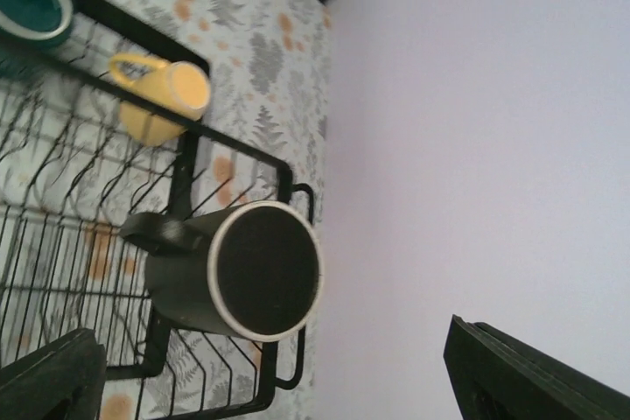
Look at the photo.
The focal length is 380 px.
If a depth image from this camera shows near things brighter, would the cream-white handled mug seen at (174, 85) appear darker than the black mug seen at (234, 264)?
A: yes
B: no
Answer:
A
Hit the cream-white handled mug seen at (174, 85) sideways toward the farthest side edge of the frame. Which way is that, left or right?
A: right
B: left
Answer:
A
